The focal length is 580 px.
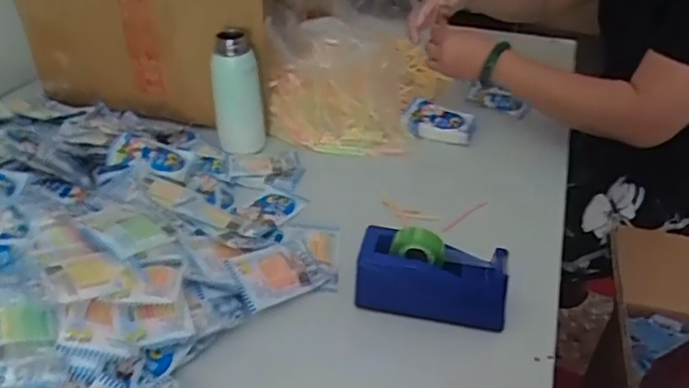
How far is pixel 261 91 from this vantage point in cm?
82.8

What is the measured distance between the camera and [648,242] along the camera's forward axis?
0.817 meters

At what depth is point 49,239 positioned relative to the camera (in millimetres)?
550

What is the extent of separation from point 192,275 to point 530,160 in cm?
55.3

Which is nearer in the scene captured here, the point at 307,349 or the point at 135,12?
the point at 307,349

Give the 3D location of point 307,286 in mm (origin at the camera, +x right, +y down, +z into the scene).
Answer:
(-39, 97, 613)

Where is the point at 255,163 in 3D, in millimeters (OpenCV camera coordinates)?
(-121, -42, 796)

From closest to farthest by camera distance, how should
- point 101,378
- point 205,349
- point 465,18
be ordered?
point 101,378, point 205,349, point 465,18

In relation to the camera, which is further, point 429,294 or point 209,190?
point 209,190

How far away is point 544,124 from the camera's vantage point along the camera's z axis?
932 millimetres

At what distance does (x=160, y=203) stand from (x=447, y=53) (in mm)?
467

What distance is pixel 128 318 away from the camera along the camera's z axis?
1.658ft

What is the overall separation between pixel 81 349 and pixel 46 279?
0.076 m

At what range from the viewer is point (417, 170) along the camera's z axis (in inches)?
34.09

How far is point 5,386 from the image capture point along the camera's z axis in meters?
0.446

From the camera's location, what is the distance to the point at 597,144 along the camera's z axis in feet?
2.754

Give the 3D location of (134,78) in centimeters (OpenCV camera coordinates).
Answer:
(-31.3, -17.1, 86.5)

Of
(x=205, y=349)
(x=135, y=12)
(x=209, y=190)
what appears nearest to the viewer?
(x=205, y=349)

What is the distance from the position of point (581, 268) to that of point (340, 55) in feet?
1.565

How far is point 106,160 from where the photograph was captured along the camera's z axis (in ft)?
2.344

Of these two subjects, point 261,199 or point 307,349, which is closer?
point 307,349

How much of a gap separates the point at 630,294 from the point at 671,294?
0.056 m

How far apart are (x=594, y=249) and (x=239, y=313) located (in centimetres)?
55.4
